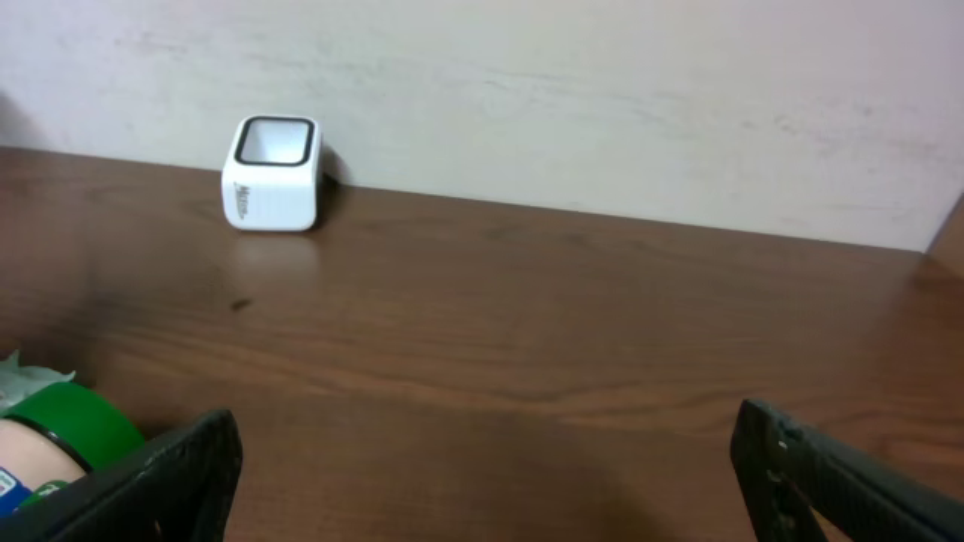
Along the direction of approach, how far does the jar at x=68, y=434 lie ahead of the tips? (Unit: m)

0.084 m

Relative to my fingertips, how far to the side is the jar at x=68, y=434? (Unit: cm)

left by 17.4 cm

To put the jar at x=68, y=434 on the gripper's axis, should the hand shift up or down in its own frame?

down

